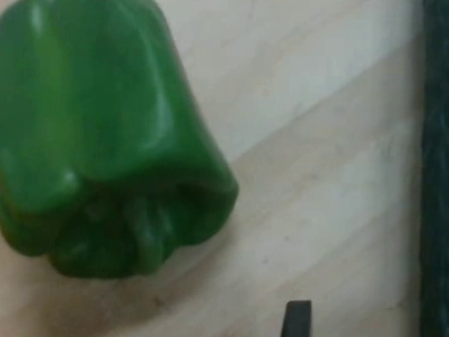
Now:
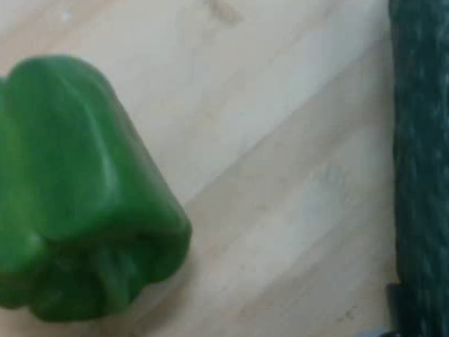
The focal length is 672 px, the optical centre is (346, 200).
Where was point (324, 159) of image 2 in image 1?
[387, 130]
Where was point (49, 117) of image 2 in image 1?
[98, 42]
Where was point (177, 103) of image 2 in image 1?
[230, 52]
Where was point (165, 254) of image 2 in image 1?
[206, 215]
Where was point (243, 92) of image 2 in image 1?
[303, 47]
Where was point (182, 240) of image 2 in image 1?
[226, 200]
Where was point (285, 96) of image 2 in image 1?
[349, 57]
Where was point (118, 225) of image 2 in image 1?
[165, 173]
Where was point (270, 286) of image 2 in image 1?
[315, 263]
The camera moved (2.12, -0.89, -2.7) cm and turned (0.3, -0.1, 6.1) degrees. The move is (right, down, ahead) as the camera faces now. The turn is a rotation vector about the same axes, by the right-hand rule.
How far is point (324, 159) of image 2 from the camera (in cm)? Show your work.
In image 1: (387, 130)
Lens distortion: small
Corrected for the turn = (387, 130) rotated by (-0.3, 0.1, -6.1) degrees = (381, 130)
Shift in x = 381 - 324 = 57 px
Pixels from centre = 381 - 346 = 35 px
Depth = (focal length * move right - pixels from centre * move ahead) / shift = (672 * 2.12 - 35 * (-2.7)) / 57 = (1424.64 - (-94.5)) / 57 = 1519.14 / 57 = 26.7 cm
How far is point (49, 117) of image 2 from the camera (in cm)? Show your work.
In image 1: (98, 42)
Lens distortion: small
Corrected for the turn = (98, 42) rotated by (-0.3, 0.1, -6.1) degrees = (84, 73)
Shift in y = 73 - 117 = -44 px
Pixels from centre = 73 - 200 = -127 px
Depth = (focal length * move down - pixels from centre * move ahead) / shift = (672 * (-0.89) - (-127) * (-2.7)) / (-44) = (-598.08 - 342.9) / (-44) = -940.98 / (-44) = 21.4 cm
